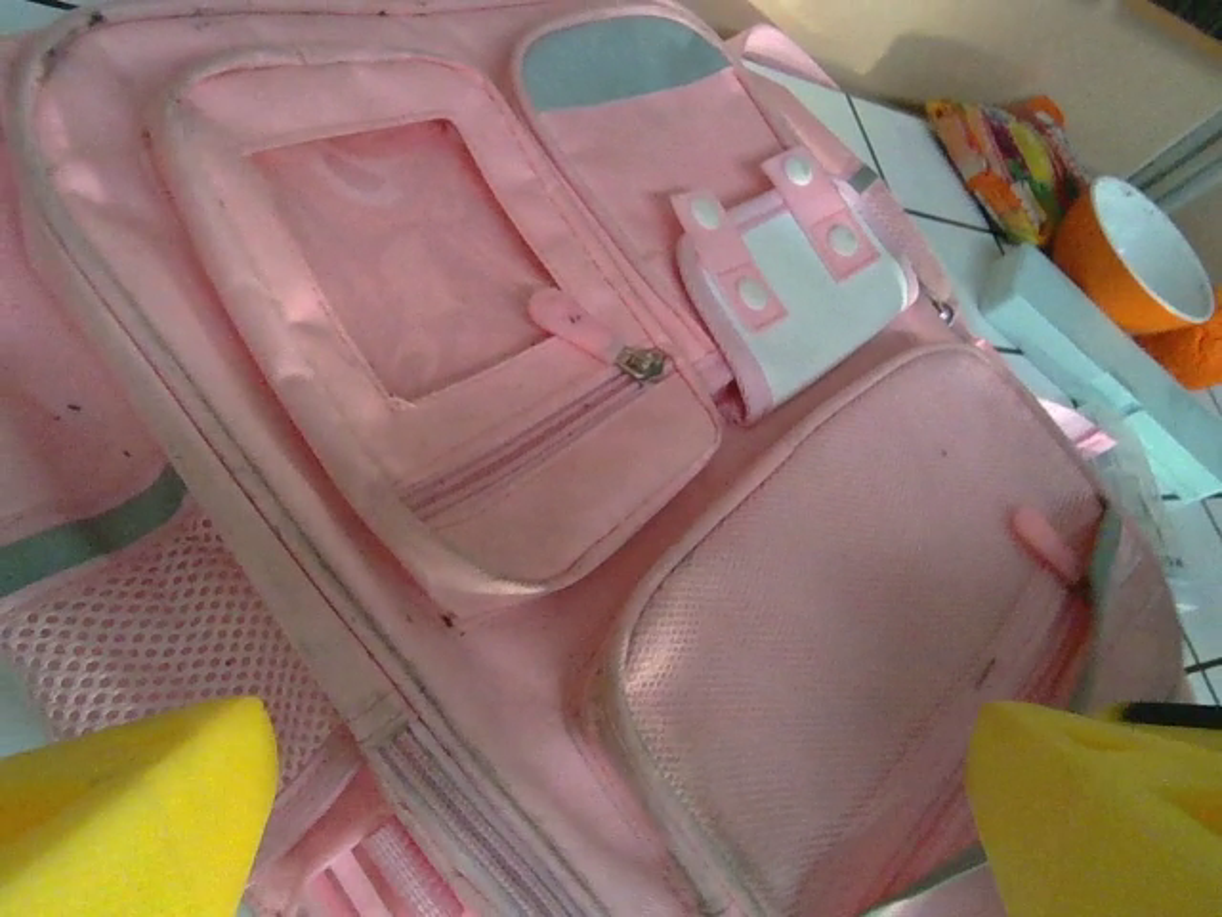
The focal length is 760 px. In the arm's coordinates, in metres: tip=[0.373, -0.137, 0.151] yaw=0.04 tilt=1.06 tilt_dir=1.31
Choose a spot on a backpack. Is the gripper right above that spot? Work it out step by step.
Backpack: at (569, 402)
Going straight down, the gripper lands at: (432, 800)
Offset right in the picture ≈ 0.028 m
Offset up in the picture ≈ 0.109 m
Picture right, in the arm's axes = (cos(yaw), sin(yaw)) = (cos(0.04), sin(0.04)) = (0.999, 0.040)
Picture up, in the arm's axes = (-sin(yaw), cos(yaw)) = (-0.040, 0.999)
Move = offset right * picture right + offset up * picture up = 0.028 * (0.999, 0.040) + 0.109 * (-0.040, 0.999) = (0.024, 0.110) m
Goal = tip + move = (0.373, -0.137) + (0.024, 0.110) = (0.397, -0.027) m
Length of the move = sqrt(0.024^2 + 0.110^2) = 0.113 m
Lined up (within 0.02 m)? 0.113 >= 0.02, so no
